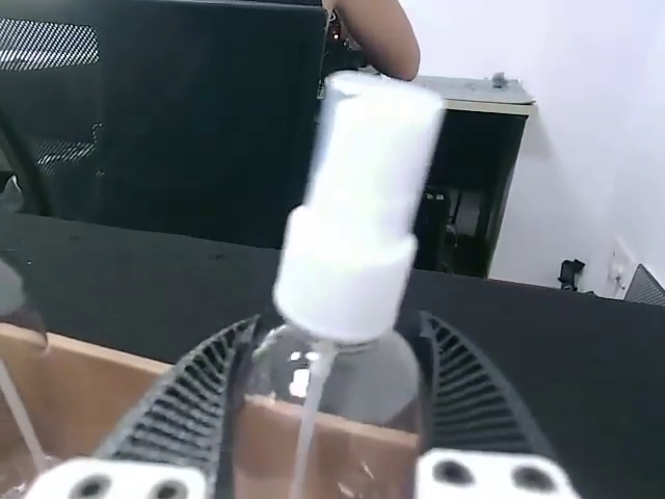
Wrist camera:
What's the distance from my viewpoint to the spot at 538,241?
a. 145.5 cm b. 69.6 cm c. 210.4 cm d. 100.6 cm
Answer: a. 145.5 cm
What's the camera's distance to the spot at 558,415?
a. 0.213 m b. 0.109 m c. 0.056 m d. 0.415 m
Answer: a. 0.213 m
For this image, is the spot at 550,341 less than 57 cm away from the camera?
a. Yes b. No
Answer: a. Yes
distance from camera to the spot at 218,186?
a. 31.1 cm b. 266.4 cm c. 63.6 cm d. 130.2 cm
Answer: c. 63.6 cm
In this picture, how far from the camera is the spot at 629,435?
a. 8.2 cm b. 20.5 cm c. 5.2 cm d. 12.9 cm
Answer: b. 20.5 cm
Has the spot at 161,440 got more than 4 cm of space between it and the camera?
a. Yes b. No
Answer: a. Yes
